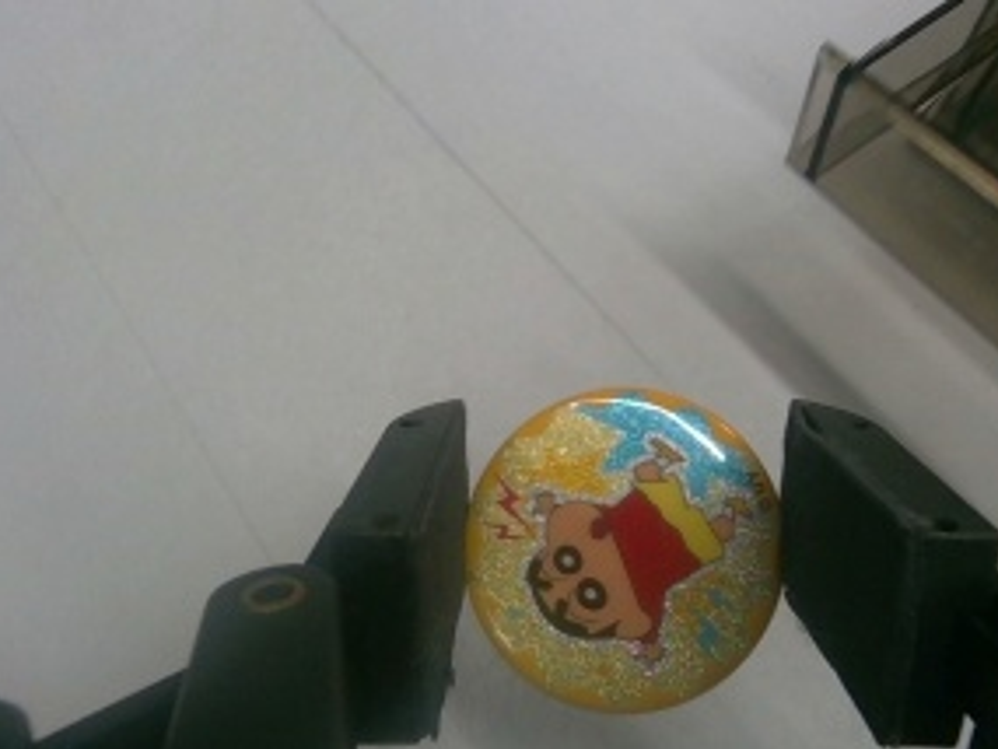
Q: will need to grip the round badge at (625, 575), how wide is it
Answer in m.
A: The true width of the round badge at (625, 575) is 0.035 metres.
